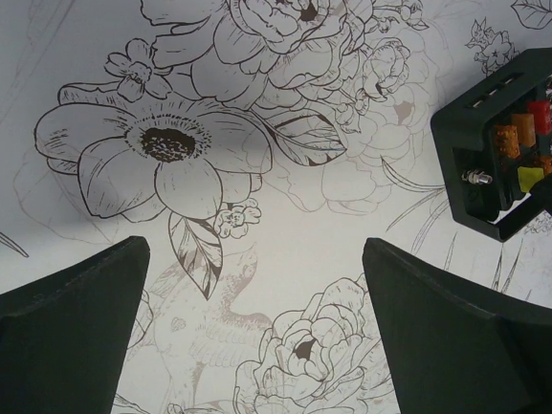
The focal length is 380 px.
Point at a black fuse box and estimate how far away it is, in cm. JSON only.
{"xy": [481, 131], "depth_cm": 19.0}
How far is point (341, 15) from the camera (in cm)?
17.4
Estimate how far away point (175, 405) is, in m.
0.21
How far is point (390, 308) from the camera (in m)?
0.12
